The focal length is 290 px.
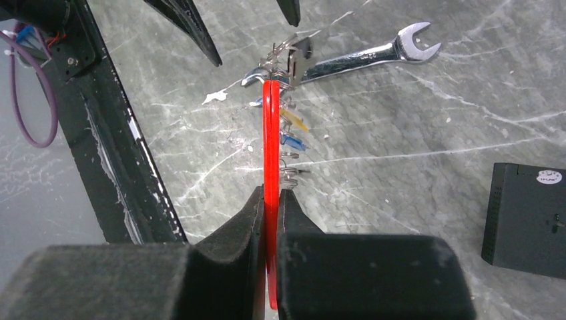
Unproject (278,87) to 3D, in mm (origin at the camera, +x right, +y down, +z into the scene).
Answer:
(-4, -28, 113)

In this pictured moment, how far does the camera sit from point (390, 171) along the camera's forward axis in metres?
0.320

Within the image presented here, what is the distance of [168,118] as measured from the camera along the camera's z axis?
1.288 ft

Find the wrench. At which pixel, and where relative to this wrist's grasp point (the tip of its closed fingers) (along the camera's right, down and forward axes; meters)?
[360,57], offset (0.087, -0.133, 0.175)

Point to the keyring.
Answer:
(270, 133)

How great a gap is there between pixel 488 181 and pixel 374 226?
0.125 meters

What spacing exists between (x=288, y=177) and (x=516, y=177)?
0.226 metres

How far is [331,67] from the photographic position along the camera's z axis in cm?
33.4

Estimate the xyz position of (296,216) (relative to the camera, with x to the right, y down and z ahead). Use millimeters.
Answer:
(3, 20, 102)

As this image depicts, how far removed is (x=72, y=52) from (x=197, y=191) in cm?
28.8

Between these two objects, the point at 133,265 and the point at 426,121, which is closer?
the point at 133,265

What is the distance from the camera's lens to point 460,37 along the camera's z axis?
0.305 m

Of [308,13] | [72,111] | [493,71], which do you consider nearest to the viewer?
[493,71]

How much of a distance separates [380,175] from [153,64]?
0.335 meters

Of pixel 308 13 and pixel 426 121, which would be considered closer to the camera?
pixel 426 121

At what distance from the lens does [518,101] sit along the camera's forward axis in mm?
290

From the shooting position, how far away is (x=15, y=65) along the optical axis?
0.460 metres

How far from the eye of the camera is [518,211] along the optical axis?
267mm

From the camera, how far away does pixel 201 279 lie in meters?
0.036
